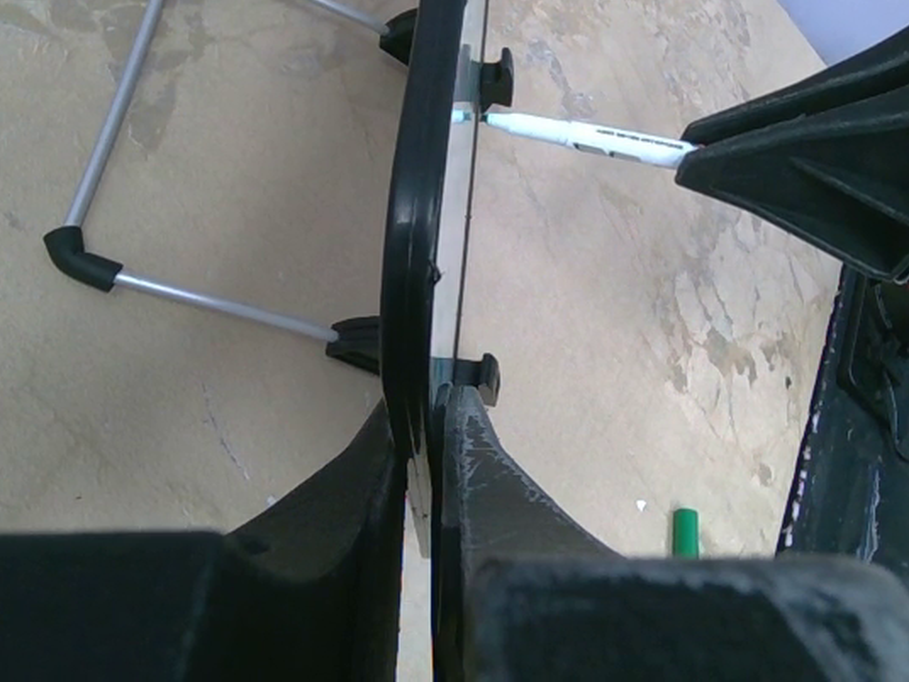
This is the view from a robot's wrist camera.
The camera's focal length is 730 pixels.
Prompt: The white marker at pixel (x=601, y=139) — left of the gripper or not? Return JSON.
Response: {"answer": false}

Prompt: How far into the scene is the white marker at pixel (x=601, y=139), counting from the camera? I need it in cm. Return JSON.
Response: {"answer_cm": 25.5}

